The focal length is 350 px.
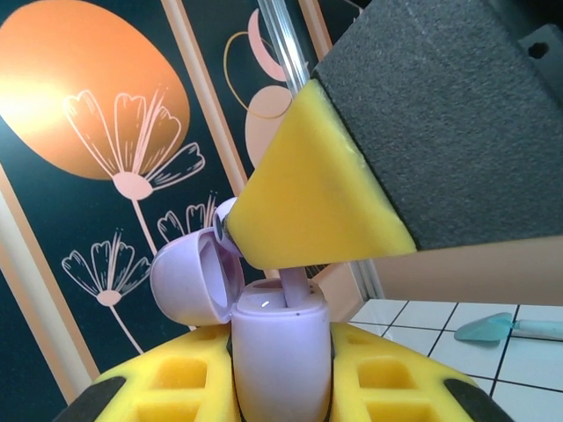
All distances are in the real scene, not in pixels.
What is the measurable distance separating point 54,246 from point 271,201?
455 mm

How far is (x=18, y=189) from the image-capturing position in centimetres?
41.2

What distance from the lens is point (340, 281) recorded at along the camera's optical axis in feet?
2.649

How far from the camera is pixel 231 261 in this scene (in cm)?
9.1

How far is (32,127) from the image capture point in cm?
43.2

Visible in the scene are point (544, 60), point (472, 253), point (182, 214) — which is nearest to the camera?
point (544, 60)

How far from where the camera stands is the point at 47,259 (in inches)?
16.58

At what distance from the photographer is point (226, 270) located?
0.276ft

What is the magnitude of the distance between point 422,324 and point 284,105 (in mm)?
527

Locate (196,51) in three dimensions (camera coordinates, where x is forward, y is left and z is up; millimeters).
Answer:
(626, 151, 293)

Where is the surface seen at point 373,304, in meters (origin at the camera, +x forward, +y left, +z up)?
(0.774, -0.209, -0.204)

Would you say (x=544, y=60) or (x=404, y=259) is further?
(x=404, y=259)

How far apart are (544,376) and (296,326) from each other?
536mm

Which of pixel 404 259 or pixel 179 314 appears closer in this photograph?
pixel 179 314

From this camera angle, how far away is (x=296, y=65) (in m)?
0.773

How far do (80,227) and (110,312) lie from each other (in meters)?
0.120

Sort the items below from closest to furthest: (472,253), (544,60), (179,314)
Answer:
(544,60) < (179,314) < (472,253)

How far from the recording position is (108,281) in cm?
46.6

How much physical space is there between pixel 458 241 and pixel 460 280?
2.463 ft

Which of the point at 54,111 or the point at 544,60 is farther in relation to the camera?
the point at 54,111

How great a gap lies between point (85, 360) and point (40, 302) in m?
0.091

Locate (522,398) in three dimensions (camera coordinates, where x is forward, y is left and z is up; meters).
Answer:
(0.419, -0.295, -0.226)

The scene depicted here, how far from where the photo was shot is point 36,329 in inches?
15.91
